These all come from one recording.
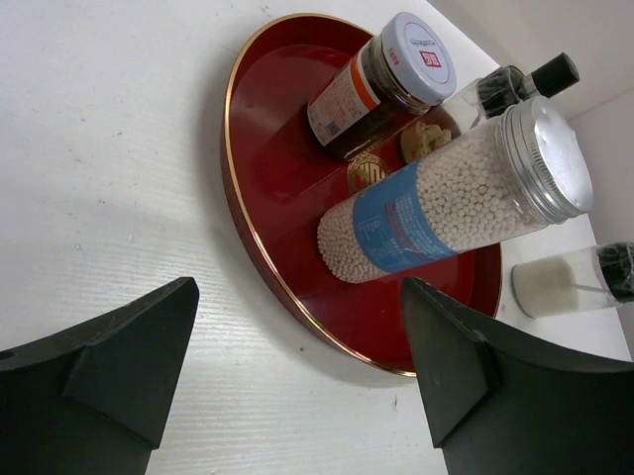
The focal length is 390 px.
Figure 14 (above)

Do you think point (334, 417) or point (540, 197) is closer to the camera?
That's point (540, 197).
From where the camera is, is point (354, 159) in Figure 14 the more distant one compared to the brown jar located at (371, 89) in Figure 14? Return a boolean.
True
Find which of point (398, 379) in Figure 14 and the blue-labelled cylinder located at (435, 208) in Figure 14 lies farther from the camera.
Point (398, 379) in Figure 14 is more distant.
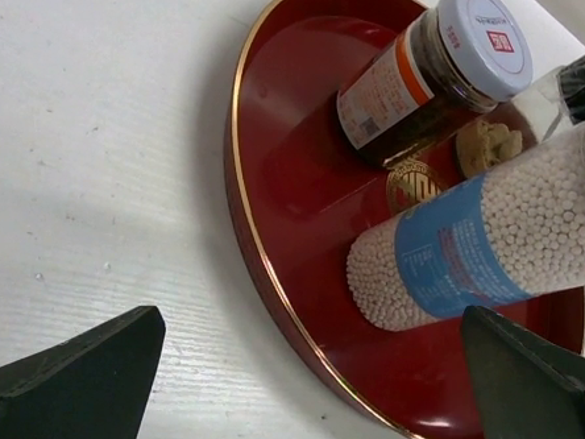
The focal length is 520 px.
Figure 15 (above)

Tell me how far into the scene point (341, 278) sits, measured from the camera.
Its depth is about 26.8 centimetres.
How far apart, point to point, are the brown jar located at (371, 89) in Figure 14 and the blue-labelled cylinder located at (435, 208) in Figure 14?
It's about 9.9 centimetres.
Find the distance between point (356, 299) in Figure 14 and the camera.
Somewhere near 27.4 centimetres.
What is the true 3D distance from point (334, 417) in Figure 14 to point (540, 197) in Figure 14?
Straight line: 17.0 centimetres.
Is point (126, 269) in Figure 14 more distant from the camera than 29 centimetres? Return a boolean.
False
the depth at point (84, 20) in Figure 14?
21.8 centimetres.
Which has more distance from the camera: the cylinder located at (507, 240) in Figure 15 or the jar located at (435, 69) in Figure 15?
That's the jar.
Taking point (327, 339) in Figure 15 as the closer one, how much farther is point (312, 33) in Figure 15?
Depth difference is 7.7 centimetres.
